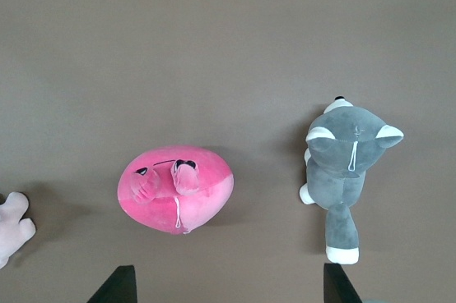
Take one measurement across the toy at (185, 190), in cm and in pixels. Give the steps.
Real size ≈ 16.6 cm
Opposite edges: (124, 170), (224, 203)
Size in pixels = sqrt((224 - 124)^2 + (203 - 170)^2) = 105 px
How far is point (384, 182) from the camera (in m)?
0.618
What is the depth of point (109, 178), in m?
0.615
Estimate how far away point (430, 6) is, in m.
0.598
